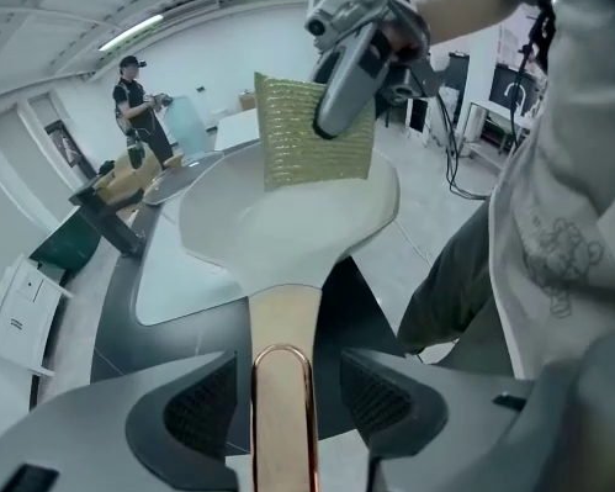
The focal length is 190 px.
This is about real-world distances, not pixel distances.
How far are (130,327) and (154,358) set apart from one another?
3.67 inches

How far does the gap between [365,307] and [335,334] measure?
49 millimetres

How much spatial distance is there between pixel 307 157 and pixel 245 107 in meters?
4.780

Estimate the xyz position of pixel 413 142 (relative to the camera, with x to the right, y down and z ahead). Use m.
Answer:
(1.490, -1.461, 2.301)

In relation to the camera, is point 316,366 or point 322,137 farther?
point 316,366

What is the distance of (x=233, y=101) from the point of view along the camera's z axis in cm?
365.3

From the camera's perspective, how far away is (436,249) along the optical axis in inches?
48.93

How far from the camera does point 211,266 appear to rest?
11.43 inches

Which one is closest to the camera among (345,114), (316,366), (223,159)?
(345,114)

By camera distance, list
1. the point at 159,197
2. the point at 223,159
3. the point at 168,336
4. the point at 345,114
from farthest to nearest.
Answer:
the point at 159,197 > the point at 223,159 > the point at 168,336 > the point at 345,114

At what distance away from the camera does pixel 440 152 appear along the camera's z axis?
7.008ft

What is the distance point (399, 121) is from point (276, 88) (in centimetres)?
379.0

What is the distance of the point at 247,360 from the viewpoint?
19.3 centimetres

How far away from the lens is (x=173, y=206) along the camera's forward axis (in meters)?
0.429

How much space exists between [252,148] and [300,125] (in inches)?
9.55

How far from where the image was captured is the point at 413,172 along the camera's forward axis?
6.029 ft

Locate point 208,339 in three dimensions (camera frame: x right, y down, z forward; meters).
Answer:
(-0.132, 0.125, 0.212)

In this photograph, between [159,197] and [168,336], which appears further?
[159,197]

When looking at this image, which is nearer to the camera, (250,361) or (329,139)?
(329,139)

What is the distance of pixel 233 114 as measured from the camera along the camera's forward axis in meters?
3.830

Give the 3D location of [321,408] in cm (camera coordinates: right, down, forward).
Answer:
(1.7, 16.7, 15.2)

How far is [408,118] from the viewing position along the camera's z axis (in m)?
2.308

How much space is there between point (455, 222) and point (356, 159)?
1.717 meters
